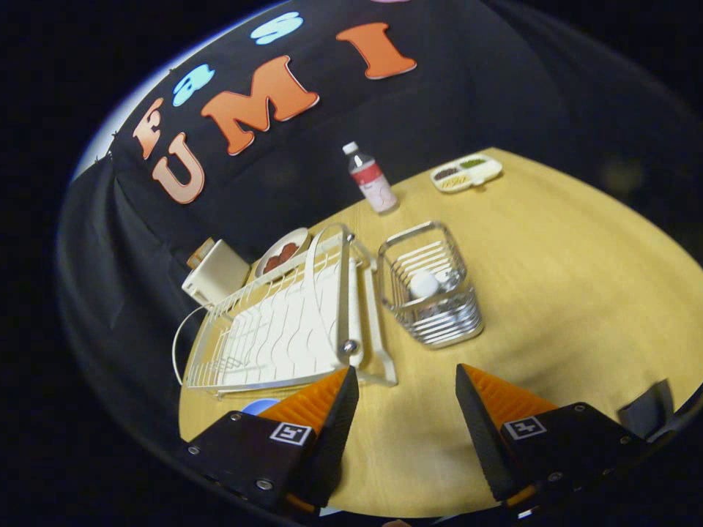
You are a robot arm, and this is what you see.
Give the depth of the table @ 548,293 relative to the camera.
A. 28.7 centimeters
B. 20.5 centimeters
B

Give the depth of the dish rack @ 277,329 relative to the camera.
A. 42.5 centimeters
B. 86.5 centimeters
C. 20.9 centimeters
A

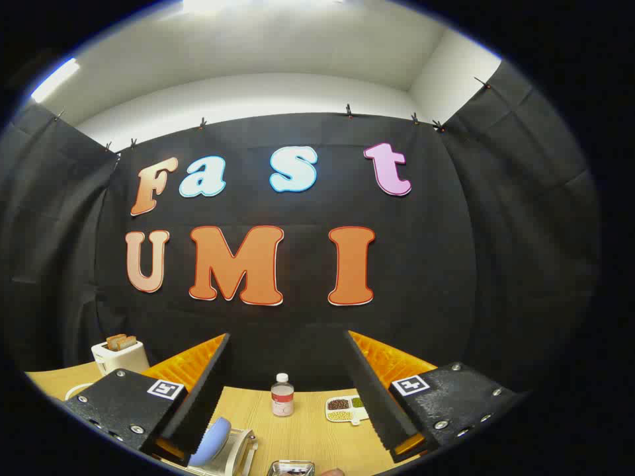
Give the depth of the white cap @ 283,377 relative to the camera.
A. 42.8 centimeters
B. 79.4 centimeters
A

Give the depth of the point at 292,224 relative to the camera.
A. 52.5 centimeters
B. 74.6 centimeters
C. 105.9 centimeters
B

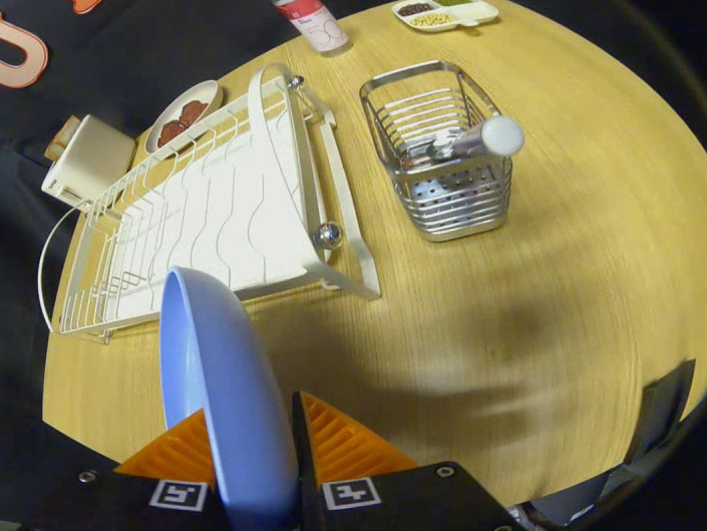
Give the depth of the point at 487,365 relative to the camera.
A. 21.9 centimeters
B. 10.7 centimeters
A

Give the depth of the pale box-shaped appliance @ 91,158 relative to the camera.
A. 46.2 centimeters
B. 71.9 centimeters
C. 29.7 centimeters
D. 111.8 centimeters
A

